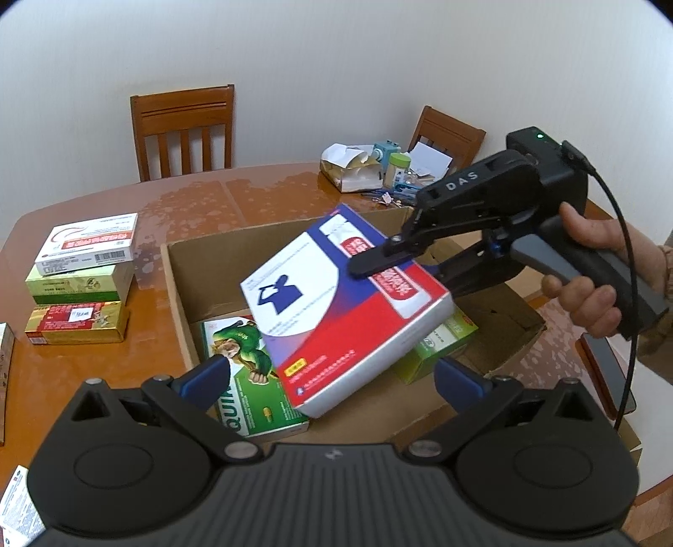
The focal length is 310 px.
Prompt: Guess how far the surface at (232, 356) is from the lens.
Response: 10.0 inches.

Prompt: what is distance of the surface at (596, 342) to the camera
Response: 14.6 inches.

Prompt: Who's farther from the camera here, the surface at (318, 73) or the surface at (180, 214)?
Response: The surface at (318, 73).

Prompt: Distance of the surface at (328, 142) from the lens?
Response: 49.2 inches.

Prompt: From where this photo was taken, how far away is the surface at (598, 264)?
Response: 5.6 inches.

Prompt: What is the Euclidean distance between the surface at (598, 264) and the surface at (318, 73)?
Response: 47.9 inches.

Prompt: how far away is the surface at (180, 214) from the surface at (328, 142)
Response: 38.1 inches.

